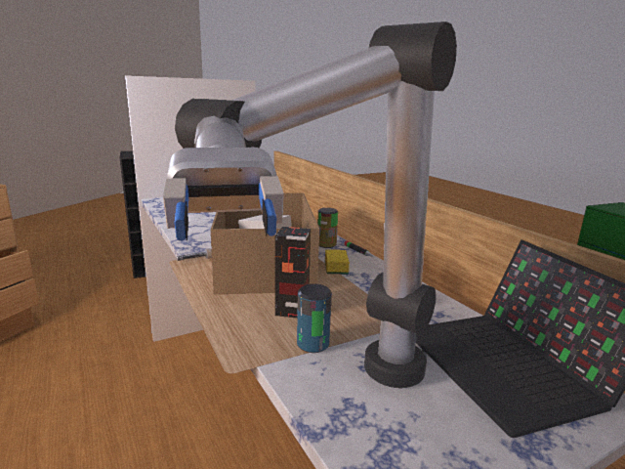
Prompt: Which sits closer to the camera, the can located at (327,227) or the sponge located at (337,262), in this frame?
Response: the sponge

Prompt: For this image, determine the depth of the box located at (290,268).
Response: 92.8 cm

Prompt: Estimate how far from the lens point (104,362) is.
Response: 199.1 cm

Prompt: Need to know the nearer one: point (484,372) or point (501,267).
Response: point (484,372)

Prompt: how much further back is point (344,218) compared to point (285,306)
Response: 73.5 cm

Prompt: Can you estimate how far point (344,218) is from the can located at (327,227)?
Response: 33.3 cm

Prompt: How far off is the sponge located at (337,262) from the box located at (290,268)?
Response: 28.8 cm

